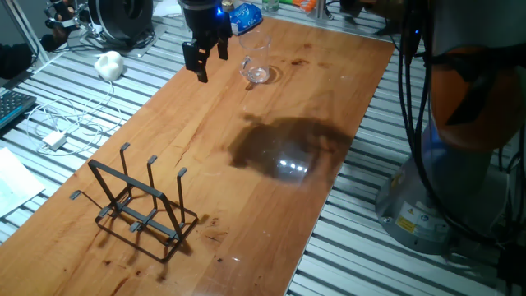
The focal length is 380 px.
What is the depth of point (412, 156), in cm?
69.8
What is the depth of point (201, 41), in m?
0.744
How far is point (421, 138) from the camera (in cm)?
69.5
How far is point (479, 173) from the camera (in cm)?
64.6
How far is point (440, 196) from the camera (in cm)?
66.4
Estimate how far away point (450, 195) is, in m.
0.655
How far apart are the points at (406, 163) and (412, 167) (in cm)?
2.0
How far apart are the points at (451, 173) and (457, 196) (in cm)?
4.3
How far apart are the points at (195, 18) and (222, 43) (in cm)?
12.9
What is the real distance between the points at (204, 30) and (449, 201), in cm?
54.8
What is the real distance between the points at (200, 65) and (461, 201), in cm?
54.8
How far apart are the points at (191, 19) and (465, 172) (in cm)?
56.3
